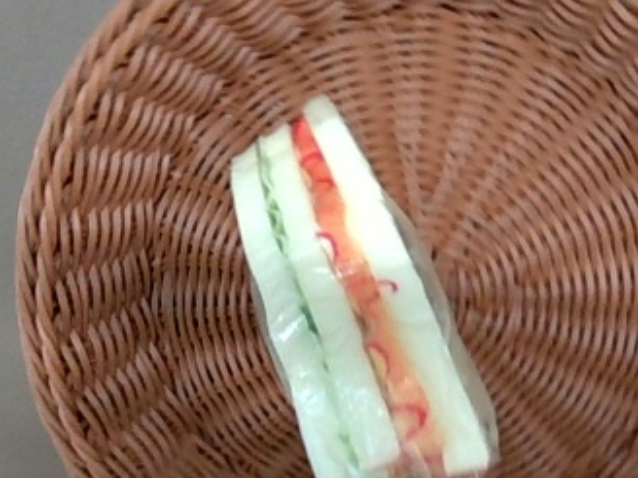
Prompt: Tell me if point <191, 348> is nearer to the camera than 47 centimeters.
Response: Yep.

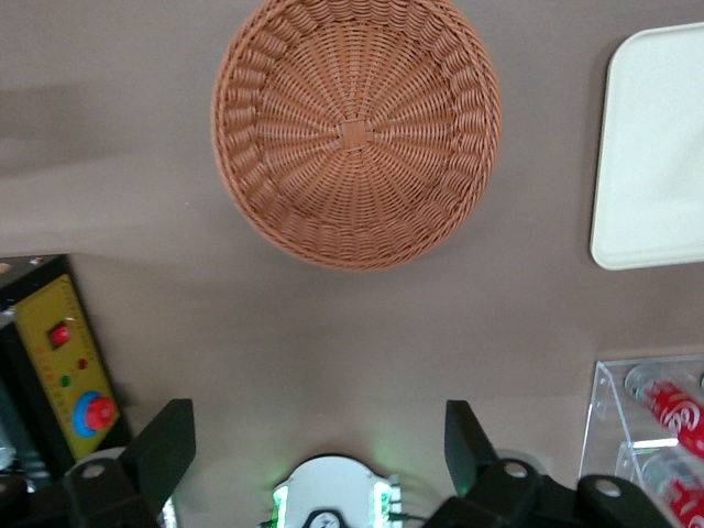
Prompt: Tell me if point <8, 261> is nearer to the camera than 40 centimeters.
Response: Nope.

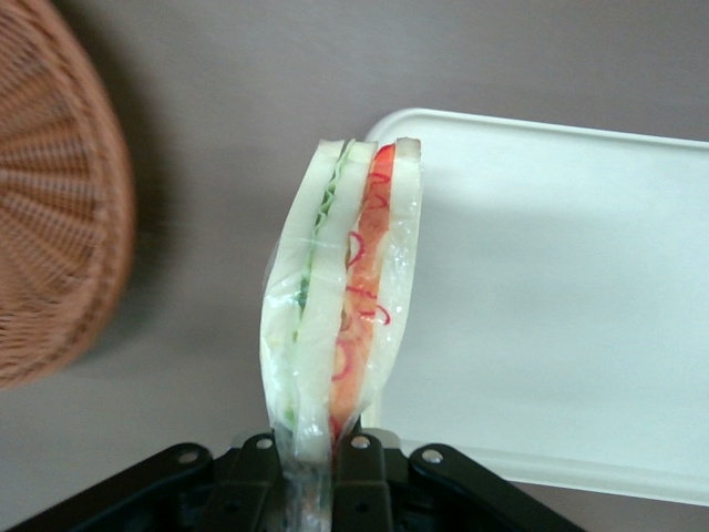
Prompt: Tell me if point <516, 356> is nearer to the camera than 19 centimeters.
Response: Nope.

